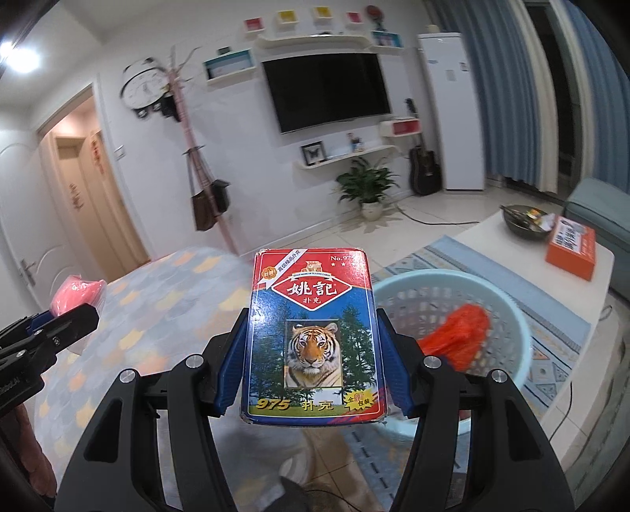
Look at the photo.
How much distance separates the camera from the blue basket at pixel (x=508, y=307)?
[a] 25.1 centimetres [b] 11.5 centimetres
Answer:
[a] 25.1 centimetres
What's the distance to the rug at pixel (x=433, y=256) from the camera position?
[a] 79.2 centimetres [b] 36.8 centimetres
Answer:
[a] 79.2 centimetres
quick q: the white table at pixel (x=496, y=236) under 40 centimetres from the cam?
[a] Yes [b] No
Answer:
[b] No
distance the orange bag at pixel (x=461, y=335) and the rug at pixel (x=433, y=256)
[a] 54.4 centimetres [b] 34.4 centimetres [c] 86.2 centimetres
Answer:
[a] 54.4 centimetres
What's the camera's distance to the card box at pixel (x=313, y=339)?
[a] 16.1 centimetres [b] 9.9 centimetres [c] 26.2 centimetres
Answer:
[b] 9.9 centimetres
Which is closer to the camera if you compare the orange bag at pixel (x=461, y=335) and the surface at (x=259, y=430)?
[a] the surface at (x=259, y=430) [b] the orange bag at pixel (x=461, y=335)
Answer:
[a] the surface at (x=259, y=430)
